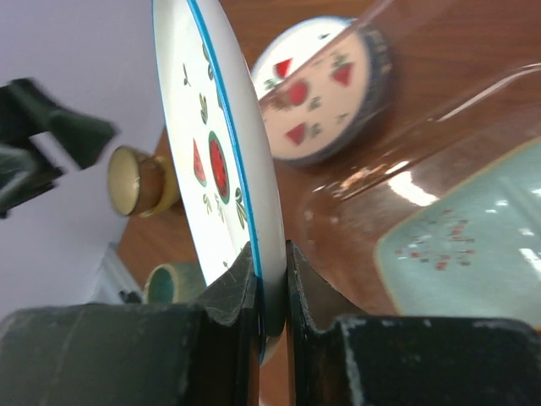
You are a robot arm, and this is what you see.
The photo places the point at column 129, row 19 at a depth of 68.8 cm.
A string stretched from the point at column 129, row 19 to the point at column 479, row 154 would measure 71.0 cm.
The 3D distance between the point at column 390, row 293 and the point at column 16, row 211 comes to 75.9 cm.
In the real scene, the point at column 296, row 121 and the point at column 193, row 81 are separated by 27.9 cm, point to point.
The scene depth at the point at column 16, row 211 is 69.7 cm.
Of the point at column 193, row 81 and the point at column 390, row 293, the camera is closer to the point at column 193, row 81.
